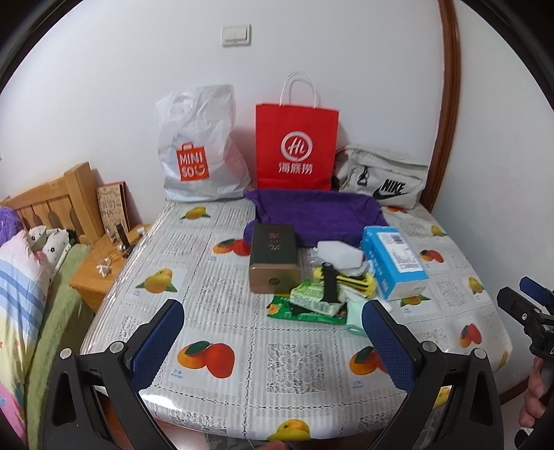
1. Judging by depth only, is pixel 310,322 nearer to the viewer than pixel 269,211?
yes
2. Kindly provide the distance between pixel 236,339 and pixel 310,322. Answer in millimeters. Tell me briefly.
114 mm
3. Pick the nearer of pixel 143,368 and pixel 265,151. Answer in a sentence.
Pixel 143,368 sits closer.
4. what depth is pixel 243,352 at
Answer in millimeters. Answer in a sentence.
That's 267 mm.
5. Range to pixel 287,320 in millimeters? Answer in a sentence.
I'd estimate 313 mm.
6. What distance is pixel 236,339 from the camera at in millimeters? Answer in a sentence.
The depth is 285 mm.
